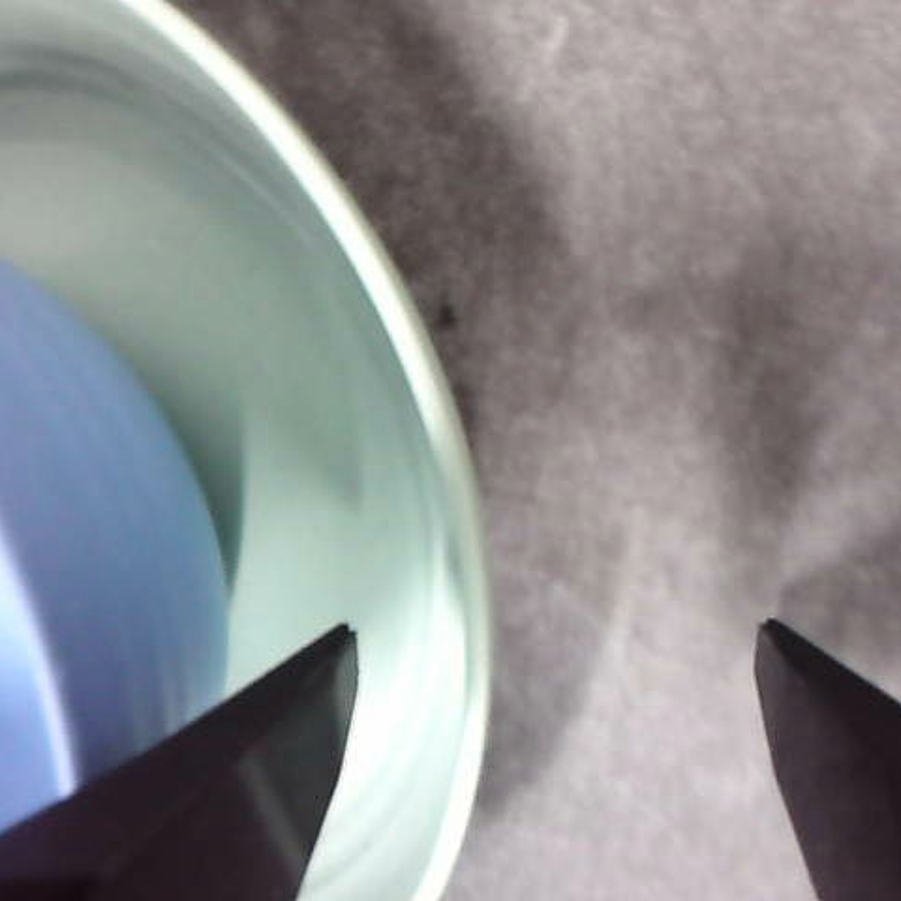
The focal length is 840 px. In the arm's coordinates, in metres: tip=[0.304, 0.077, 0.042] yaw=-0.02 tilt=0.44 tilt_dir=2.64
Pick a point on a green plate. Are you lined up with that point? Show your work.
Green plate: at (342, 402)
Spot straight below the gripper: (596, 615)
Offset right in the image ≈ -0.045 m
Offset up in the image ≈ 0.033 m
Image right, in the arm's axes = (cos(yaw), sin(yaw)) = (cos(-0.02), sin(-0.02)) = (1.000, -0.020)
Image up, in the arm's axes = (-sin(yaw), cos(yaw)) = (0.020, 1.000)
Move = offset right × image right + offset up × image up = -0.045 × (1.000, -0.020) + 0.033 × (0.020, 1.000) = (-0.044, 0.034) m
Target = tip + move = (0.304, 0.077) + (-0.044, 0.034) = (0.260, 0.111) m
Distance to move = √((-0.044)² + 0.034²) = 0.056 m
Lined up (within 0.02 m)? 0.056 ≥ 0.02, so no
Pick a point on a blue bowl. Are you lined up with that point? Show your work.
Blue bowl: at (51, 565)
Spot straight below the gripper: (596, 615)
Offset right in the image ≈ -0.040 m
Offset up in the image ≈ 0.022 m
Image right, in the arm's axes = (cos(yaw), sin(yaw)) = (cos(-0.02), sin(-0.02)) = (1.000, -0.020)
Image up, in the arm's axes = (-sin(yaw), cos(yaw)) = (0.020, 1.000)
Move = offset right × image right + offset up × image up = -0.040 × (1.000, -0.020) + 0.022 × (0.020, 1.000) = (-0.040, 0.023) m
Target = tip + move = (0.304, 0.077) + (-0.040, 0.023) = (0.264, 0.100) m
Distance to move = √((-0.040)² + 0.023²) = 0.046 m
Lined up (within 0.02 m)? 0.046 ≥ 0.02, so no
